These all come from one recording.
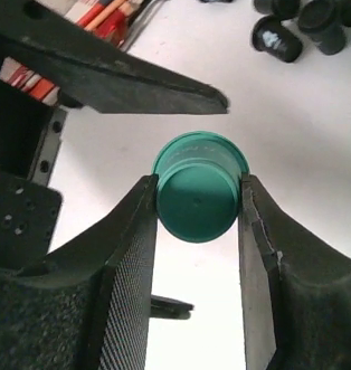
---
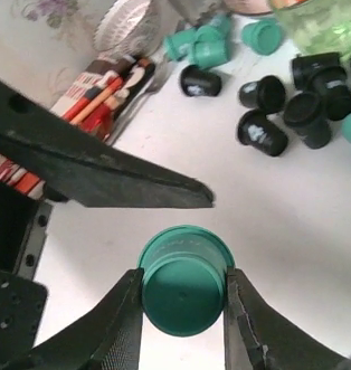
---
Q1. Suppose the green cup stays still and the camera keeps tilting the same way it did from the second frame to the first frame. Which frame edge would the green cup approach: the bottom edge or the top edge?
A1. the top edge

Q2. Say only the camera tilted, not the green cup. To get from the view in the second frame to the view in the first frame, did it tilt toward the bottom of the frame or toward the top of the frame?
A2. toward the bottom of the frame

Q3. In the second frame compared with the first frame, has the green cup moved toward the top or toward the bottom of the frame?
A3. toward the bottom

